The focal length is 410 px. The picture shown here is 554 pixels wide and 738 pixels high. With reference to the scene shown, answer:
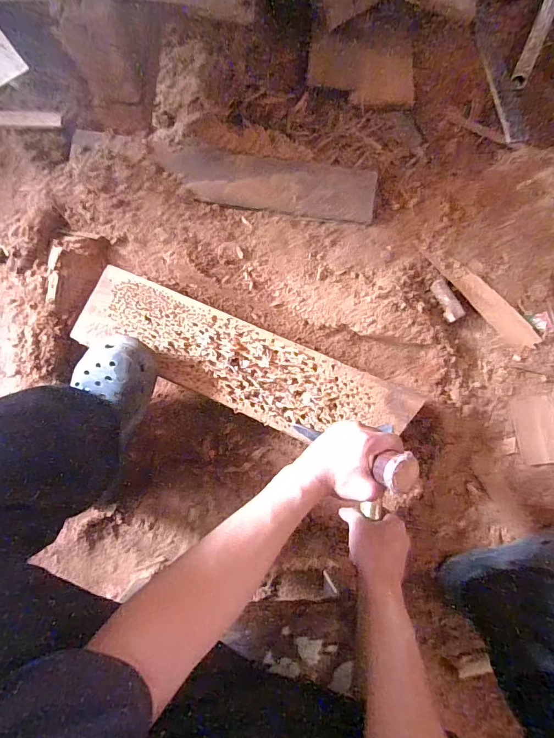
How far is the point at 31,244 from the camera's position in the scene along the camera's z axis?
62.8 centimetres

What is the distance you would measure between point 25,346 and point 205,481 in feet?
1.116

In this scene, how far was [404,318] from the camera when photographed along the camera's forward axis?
63.3 cm

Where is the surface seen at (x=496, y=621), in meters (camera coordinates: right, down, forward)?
(0.332, 0.383, 0.622)

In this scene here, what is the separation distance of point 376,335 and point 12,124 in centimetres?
67.6

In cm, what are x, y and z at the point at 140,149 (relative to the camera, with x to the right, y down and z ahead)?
(-21.6, -34.8, 64.8)

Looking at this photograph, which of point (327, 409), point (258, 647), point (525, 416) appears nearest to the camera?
point (258, 647)

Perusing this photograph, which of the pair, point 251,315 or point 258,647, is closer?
point 258,647

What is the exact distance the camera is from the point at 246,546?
352mm

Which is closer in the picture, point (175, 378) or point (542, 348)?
point (175, 378)

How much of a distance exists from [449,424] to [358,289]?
254mm

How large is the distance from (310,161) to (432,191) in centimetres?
21.9

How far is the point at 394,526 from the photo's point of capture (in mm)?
482

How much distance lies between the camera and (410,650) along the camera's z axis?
37.4 cm

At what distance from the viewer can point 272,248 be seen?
0.648 m

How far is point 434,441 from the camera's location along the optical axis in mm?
635

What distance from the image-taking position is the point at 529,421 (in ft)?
2.171

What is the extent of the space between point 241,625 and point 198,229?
1.791 ft

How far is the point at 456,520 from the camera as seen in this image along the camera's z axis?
0.659 m

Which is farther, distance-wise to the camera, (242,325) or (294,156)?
(294,156)

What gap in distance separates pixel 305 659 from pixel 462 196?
2.423 ft

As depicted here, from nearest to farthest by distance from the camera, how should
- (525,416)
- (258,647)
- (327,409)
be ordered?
(258,647), (327,409), (525,416)

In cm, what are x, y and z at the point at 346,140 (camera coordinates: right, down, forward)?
(11.6, -38.1, 68.4)
